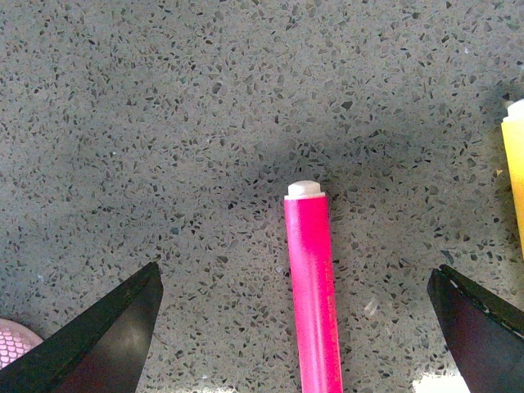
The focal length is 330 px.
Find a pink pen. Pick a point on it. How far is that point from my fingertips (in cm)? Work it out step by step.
Where the fingertips would meet: at (287, 273), depth ~ 10.0 cm
Pink pen: at (304, 204), depth ~ 11.1 cm
Ahead = object depth - fingertip depth = 11.1 - 10.0 = 1.1 cm
Right of the fingertips ~ 0.7 cm
Down from the fingertips ~ -2.1 cm
Total distance = sqrt(ahead**2 + right**2 + down**2) = sqrt(1.1**2 + 0.7**2 + (-2.1)**2) = 2.5 cm
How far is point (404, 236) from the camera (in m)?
0.117
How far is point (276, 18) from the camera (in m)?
0.121
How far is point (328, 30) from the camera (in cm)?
11.8
